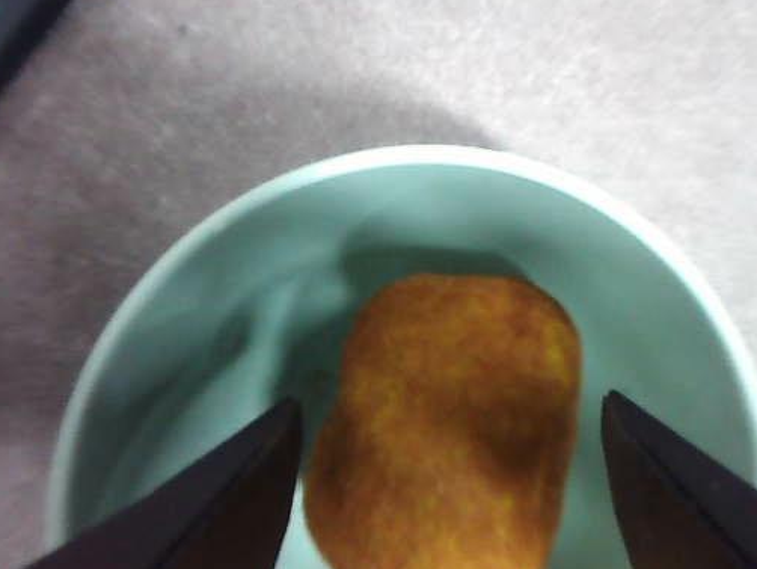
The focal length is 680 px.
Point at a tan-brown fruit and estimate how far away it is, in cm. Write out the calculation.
Pixel: (444, 436)
Edge pixels: (325, 420), (568, 464)
Span in the image = sqrt((568 - 325)^2 + (464 - 420)^2) = 247 px
Physical span: about 4.9 cm
Distance from the camera = focal length * physical span / span in the image = 680 * 4.9 / 247 = 13.5 cm
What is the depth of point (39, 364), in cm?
16.2
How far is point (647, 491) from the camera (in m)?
0.099
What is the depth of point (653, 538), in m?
0.098
